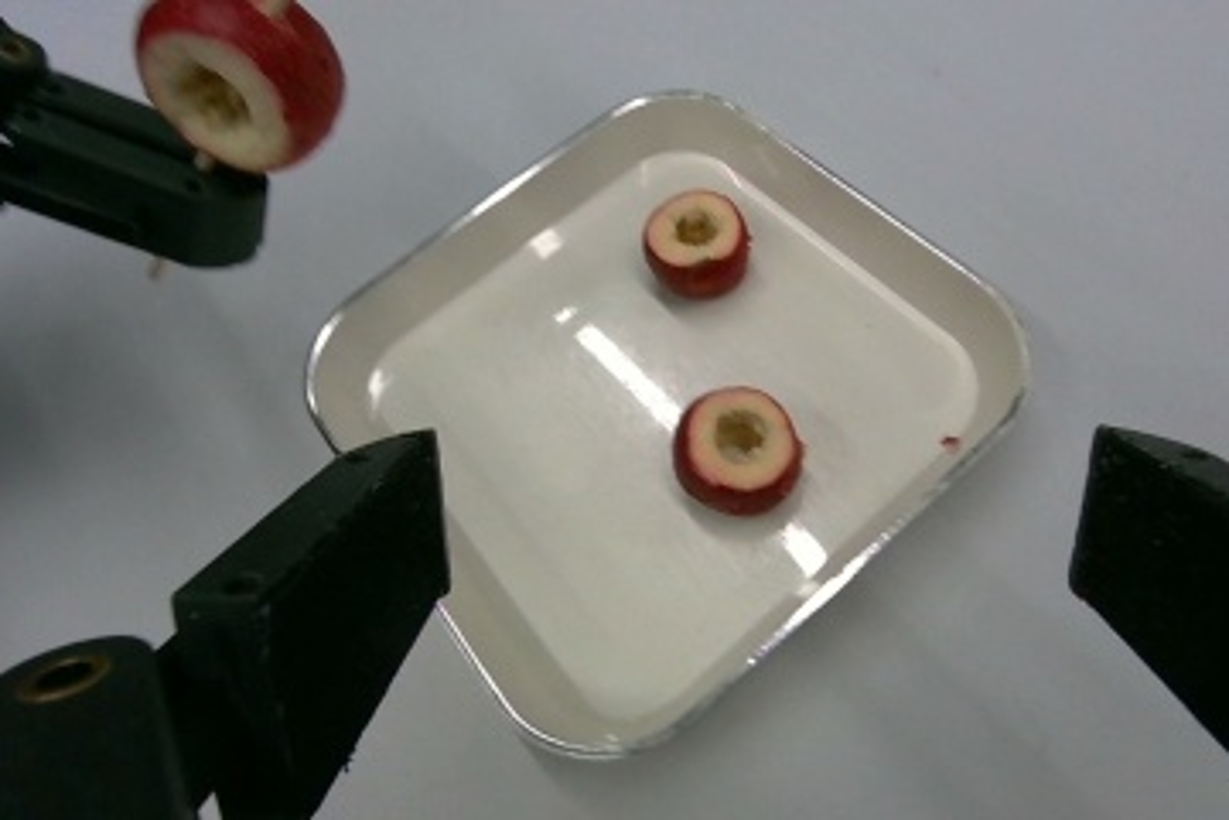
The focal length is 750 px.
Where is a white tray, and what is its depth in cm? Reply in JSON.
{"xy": [513, 343], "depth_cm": 21.7}
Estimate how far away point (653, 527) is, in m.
0.185
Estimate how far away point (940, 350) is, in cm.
19.5
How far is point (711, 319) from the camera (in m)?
0.210
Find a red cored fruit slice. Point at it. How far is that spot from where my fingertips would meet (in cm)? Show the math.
Where the fingertips would meet: pixel (750, 452), depth ≈ 11.2 cm
Red cored fruit slice: pixel (735, 435), depth ≈ 17.6 cm
Forward = object depth - fingertip depth = 17.6 - 11.2 = 6.4 cm
Right of the fingertips ≈ 0.2 cm
Down from the fingertips ≈ 0.0 cm
Distance = sqrt(forward^2 + right^2 + down^2) = sqrt(6.4^2 + 0.2^2 + 0.0^2) = 6.4 cm
